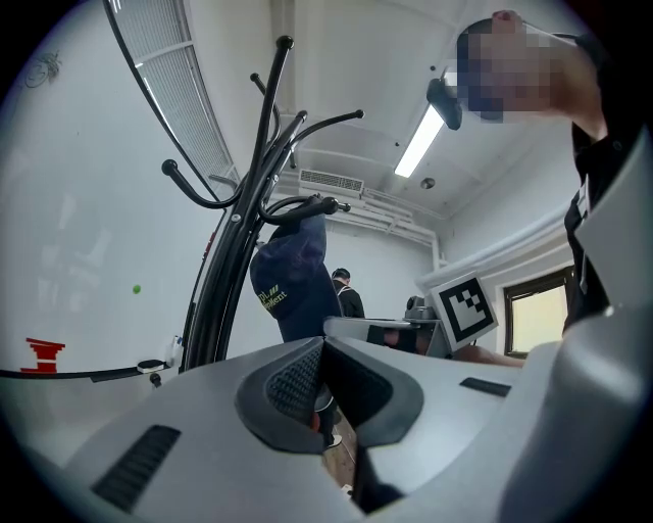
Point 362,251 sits 245 cm from the camera.
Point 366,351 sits 8 cm from the camera.
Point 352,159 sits 204 cm from the camera.
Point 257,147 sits 17 cm from the camera.
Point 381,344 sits 14 cm from the camera.
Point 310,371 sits 8 cm from the camera.
